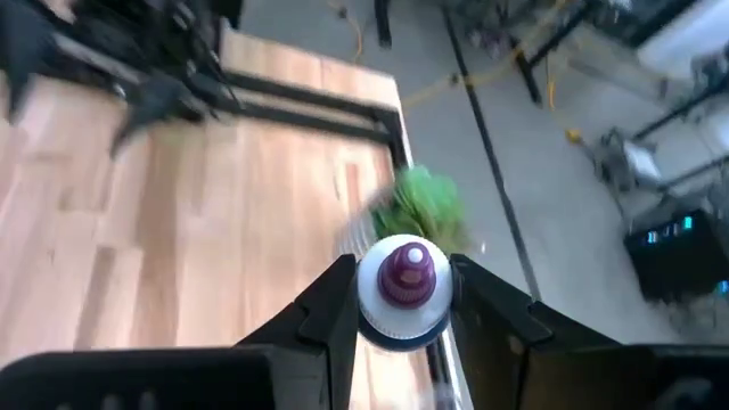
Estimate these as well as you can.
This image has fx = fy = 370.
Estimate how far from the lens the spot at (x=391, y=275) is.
It's roughly 93 millimeters from the lens.
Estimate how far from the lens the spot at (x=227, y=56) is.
It's roughly 610 millimeters from the lens.
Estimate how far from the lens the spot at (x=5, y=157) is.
It's roughly 401 millimeters from the lens.
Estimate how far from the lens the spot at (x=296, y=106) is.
It's roughly 630 millimeters from the lens.
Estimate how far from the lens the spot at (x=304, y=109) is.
It's roughly 634 millimeters from the lens.
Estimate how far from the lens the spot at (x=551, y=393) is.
It's roughly 53 millimeters from the lens.
